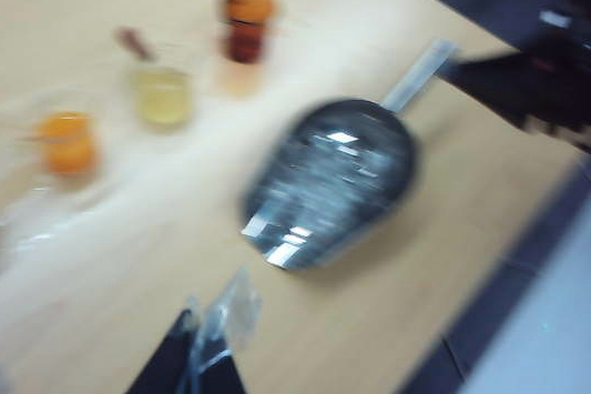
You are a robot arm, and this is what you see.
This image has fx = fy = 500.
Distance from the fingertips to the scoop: 37 cm.
